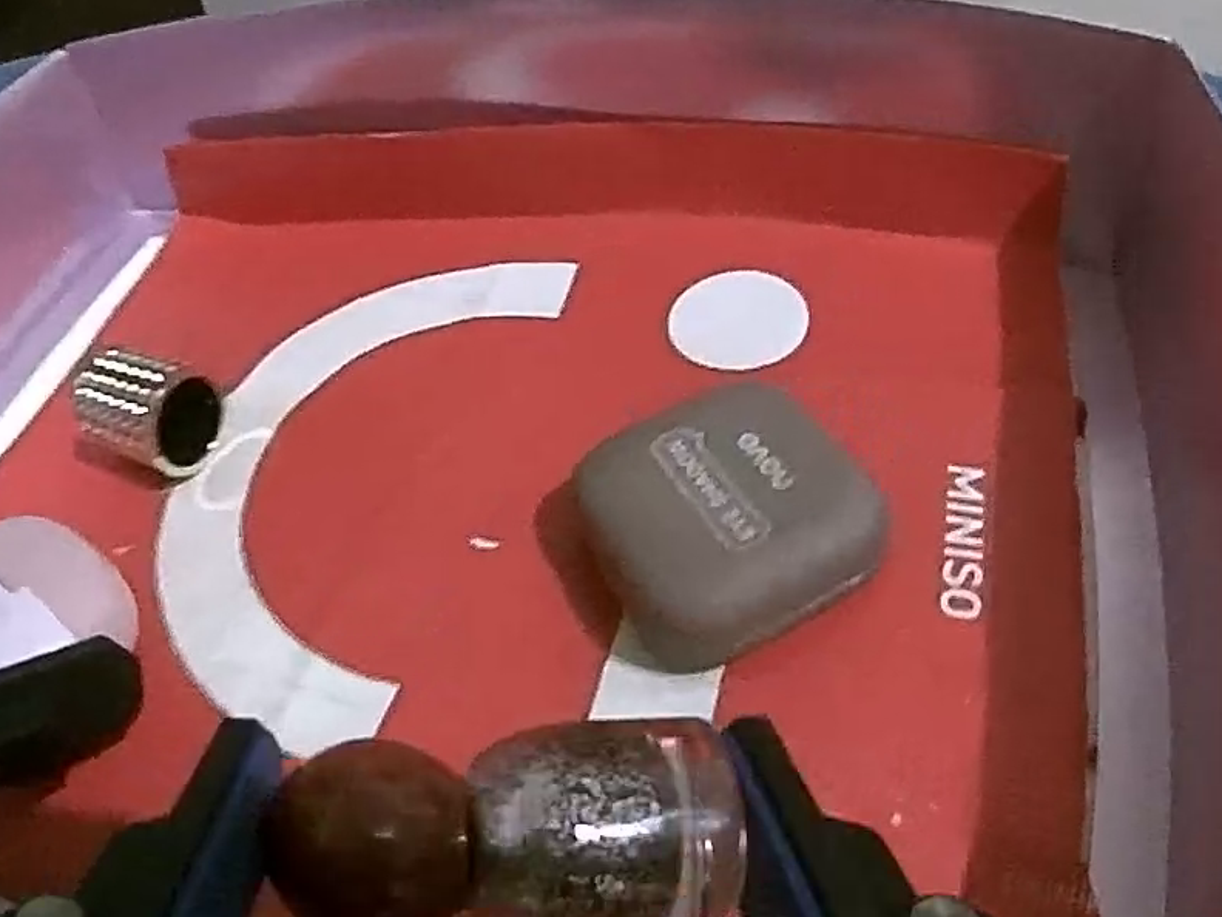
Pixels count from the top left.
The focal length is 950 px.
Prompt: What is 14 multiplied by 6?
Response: It's 84.

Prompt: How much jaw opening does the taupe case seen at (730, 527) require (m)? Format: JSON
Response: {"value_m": 0.048}

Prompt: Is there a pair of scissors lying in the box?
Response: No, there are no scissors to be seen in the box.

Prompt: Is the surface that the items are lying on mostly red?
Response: Yes, mostly red.

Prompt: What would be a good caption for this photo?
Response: A gripper holds a small glittery container with a rounded brown end above a red surface with a few small items on it.

